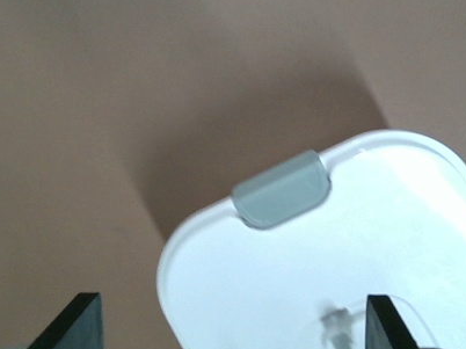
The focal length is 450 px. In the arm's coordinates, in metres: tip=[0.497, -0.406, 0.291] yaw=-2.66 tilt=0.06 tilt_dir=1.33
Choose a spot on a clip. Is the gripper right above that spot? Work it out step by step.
Clip: pixel (282, 190)
Going straight down, the gripper lands at: (255, 213)
Gap right in the picture ≈ 0.018 m
Gap up in the picture ≈ 0.015 m
Picture right, in the arm's axes = (cos(yaw), sin(yaw)) = (cos(-2.66), sin(-2.66)) = (-0.886, -0.463)
Picture up, in the arm's axes = (-sin(yaw), cos(yaw)) = (0.463, -0.886)
Move = gap right × picture right + gap up × picture up = 0.018 × (-0.886, -0.463) + 0.015 × (0.463, -0.886) = (-0.009, -0.022) m
Target = tip + move = (0.497, -0.406) + (-0.009, -0.022) = (0.488, -0.428) m
Length of the move = √((-0.009)² + (-0.022)²) = 0.024 m
Lined up (within 0.02 m)? 0.024 ≥ 0.02, so no
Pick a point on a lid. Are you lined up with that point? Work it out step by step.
Lid: pixel (409, 213)
Going straight down, the gripper lands at: (255, 213)
Gap right in the picture ≈ 0.104 m
Gap up in the picture ≈ -0.002 m
Picture right, in the arm's axes = (cos(yaw), sin(yaw)) = (cos(-2.66), sin(-2.66)) = (-0.886, -0.463)
Picture up, in the arm's axes = (-sin(yaw), cos(yaw)) = (0.463, -0.886)
Move = gap right × picture right + gap up × picture up = 0.104 × (-0.886, -0.463) + (-0.002) × (0.463, -0.886) = (-0.093, -0.046) m
Target = tip + move = (0.497, -0.406) + (-0.093, -0.046) = (0.404, -0.452) m
Length of the move = √((-0.093)² + (-0.046)²) = 0.104 m
Lined up (within 0.02 m)? 0.104 ≥ 0.02, so no
